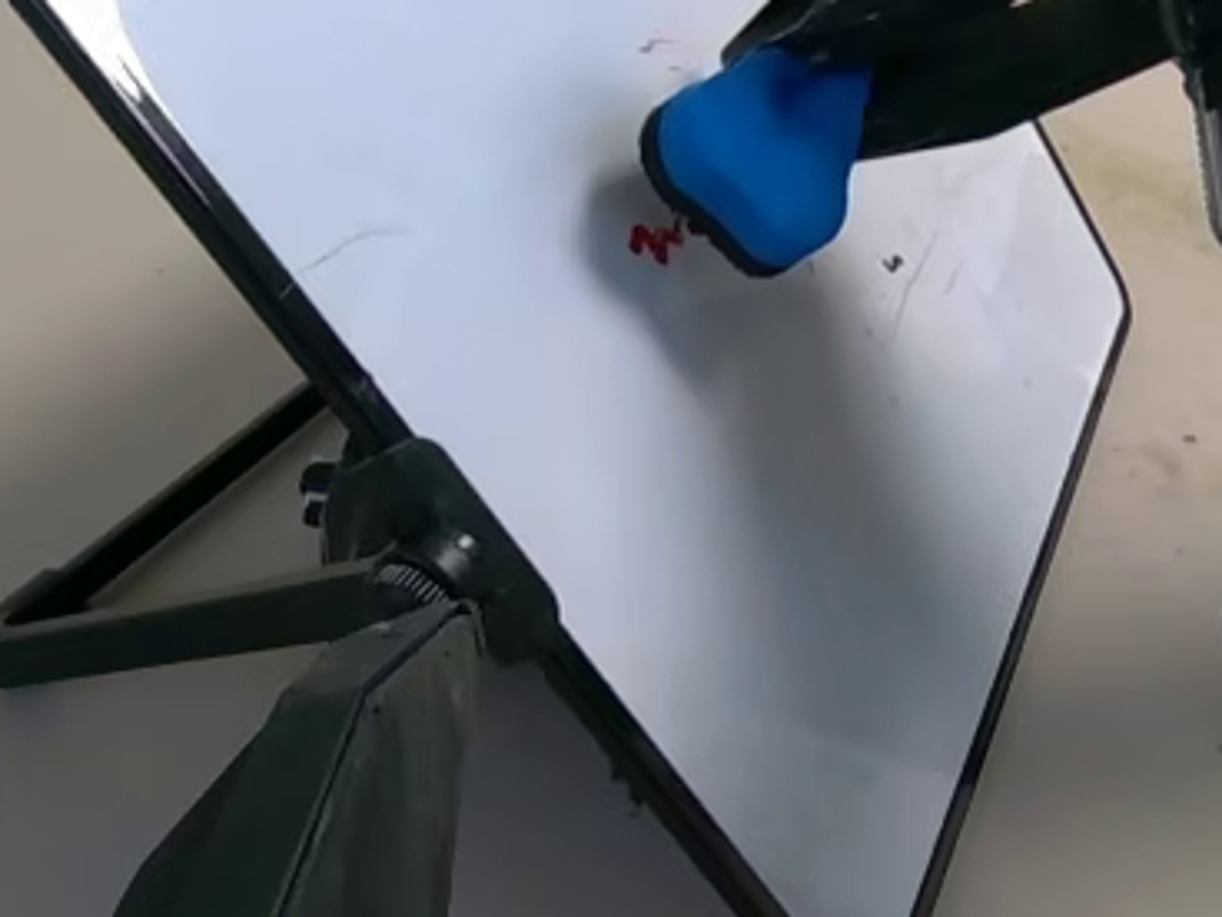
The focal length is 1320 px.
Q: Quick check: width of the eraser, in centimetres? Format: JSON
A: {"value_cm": 2.0}
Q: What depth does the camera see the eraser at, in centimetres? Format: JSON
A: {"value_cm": 12.2}
